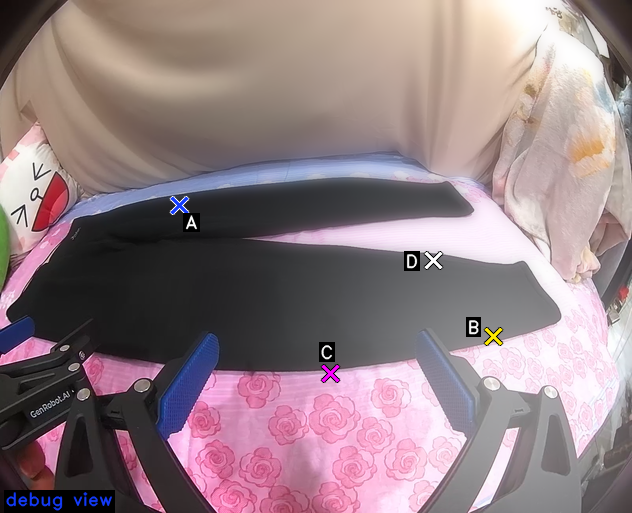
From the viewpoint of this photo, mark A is 0.331 metres away.
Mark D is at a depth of 0.290 metres.
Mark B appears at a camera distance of 0.201 metres.
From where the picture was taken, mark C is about 0.188 metres away.
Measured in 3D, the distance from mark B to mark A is 0.456 metres.
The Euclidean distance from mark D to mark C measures 0.198 metres.
